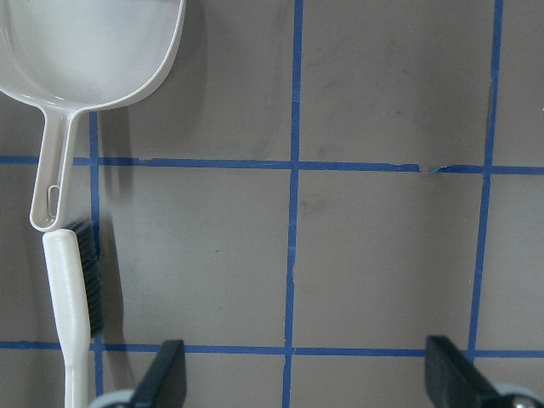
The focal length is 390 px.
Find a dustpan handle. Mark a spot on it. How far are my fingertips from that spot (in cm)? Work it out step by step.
Where the fingertips would meet: at (303, 348), depth ≈ 16.0 cm
Dustpan handle: at (48, 210), depth ≈ 42.7 cm
Ahead = object depth - fingertip depth = 42.7 - 16.0 = 26.7 cm
Right of the fingertips ≈ -26.1 cm
Down from the fingertips ≈ -5.0 cm
Straight-line distance = √(ahead² + right² + down²) = √(26.7² + (-26.1)² + (-5.0)²) = 37.7 cm
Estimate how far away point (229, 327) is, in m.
0.501
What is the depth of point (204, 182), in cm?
48.0
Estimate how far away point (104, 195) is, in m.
0.482
